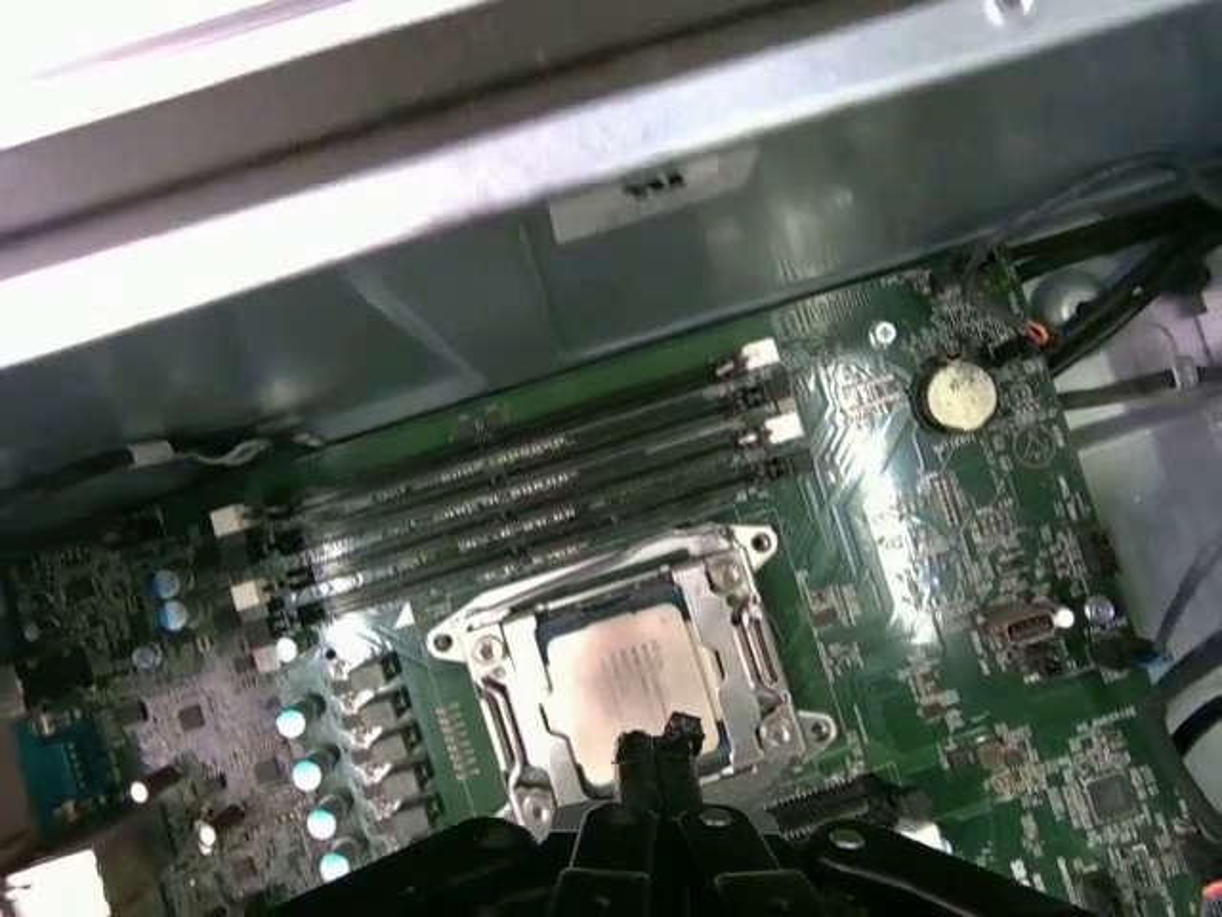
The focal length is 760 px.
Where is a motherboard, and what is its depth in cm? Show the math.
Position in the image: (799, 526)
Endpoints: (160, 834), (1116, 572)
Apparent size = sqrt((1116 - 160)^2 + (834 - 572)^2) = 991 px
Actual size: about 28.3 cm
Depth = focal length * actual size / apparent size = 760 * 28.3 / 991 = 21.7 cm
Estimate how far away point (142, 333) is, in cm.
7.0
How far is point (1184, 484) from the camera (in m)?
0.234
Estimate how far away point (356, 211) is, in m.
0.069
